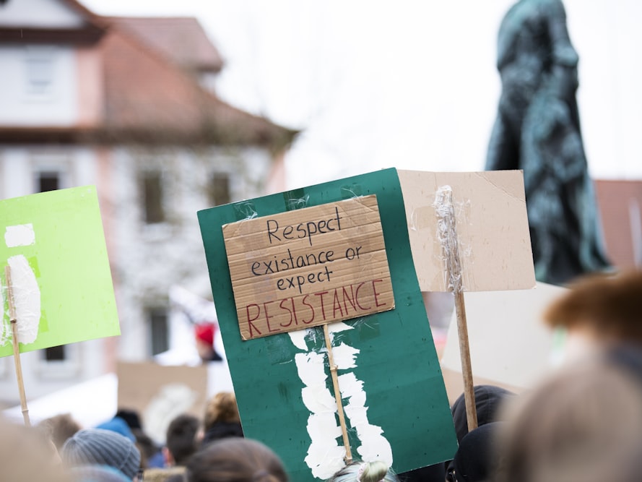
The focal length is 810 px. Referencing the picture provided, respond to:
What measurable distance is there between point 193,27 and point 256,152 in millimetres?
7939

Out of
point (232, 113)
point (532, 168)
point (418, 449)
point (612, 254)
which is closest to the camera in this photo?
point (418, 449)

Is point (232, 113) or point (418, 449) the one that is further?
point (232, 113)

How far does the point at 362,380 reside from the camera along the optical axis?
264 cm

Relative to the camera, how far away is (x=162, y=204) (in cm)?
2308

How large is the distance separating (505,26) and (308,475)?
25.8 feet

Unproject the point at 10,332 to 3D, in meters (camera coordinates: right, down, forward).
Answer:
(-1.13, 0.33, 2.95)

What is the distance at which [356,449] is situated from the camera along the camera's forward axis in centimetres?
261

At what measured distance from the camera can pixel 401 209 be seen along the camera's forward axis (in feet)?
8.79

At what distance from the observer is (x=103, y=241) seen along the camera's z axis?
3.00 metres

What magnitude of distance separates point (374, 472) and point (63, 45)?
24104 mm

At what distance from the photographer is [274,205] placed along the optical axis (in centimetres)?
268

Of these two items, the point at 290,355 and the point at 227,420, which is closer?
the point at 290,355

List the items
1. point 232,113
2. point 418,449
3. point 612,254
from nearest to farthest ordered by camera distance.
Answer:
point 418,449 < point 232,113 < point 612,254

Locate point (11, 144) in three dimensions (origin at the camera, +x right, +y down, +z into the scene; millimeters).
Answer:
(-9045, -2811, 23682)

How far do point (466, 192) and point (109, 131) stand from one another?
839 inches

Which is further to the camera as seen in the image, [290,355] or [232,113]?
[232,113]

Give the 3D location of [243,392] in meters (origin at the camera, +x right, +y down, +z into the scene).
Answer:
(-0.25, 0.48, 2.59)

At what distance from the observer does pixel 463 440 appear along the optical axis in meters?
2.25

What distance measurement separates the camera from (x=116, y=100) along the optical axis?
24.7 metres

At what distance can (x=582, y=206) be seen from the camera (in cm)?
951

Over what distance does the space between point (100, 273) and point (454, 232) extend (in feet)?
4.27

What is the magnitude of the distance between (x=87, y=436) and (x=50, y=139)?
22.4 meters
